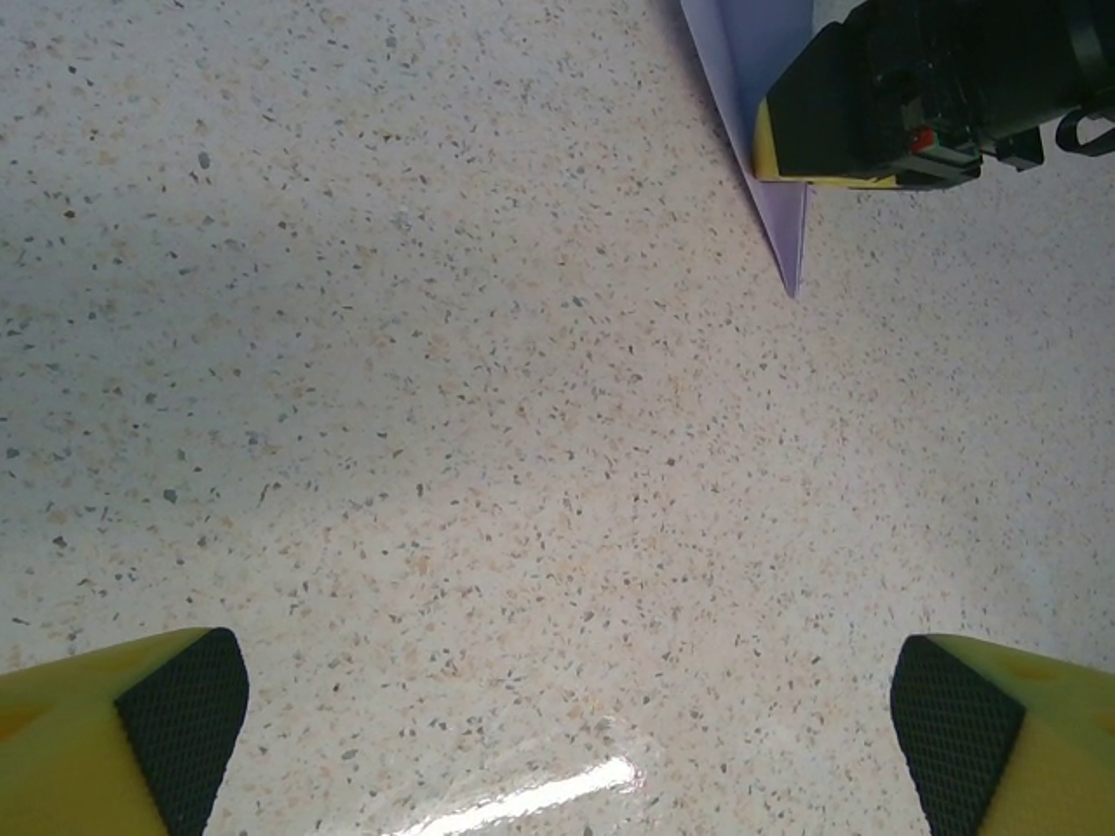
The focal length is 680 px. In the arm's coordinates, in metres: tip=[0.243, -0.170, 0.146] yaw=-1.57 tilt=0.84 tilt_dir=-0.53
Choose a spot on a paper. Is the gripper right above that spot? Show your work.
Paper: pixel (750, 39)
Where the gripper would land: (354, 611)
Gap right in the picture ~ 0.166 m
Gap up in the picture ~ 0.267 m
Picture right, in the arm's axes = (cos(yaw), sin(yaw)) = (cos(-1.57), sin(-1.57)) = (0.001, -1.000)
Picture up, in the arm's axes = (-sin(yaw), cos(yaw)) = (1.000, 0.001)
Move = gap right * picture right + gap up * picture up = 0.166 * (0.001, -1.000) + 0.267 * (1.000, 0.001) = (0.267, -0.166) m
New position = tip + move = (0.243, -0.170) + (0.267, -0.166) = (0.510, -0.336) m
Length of the move = sqrt(0.267**2 + (-0.166)**2) = 0.314 m
Lined up (within 0.02 m)? 0.314 >= 0.02, so no
